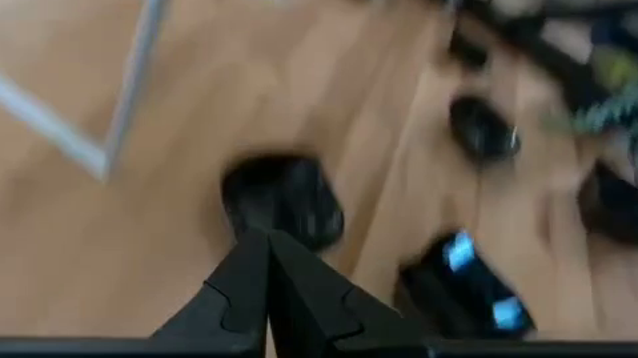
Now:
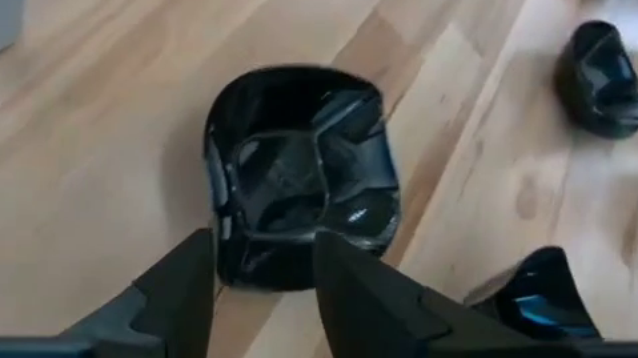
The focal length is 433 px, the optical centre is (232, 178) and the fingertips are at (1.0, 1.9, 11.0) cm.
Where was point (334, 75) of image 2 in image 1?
[292, 156]
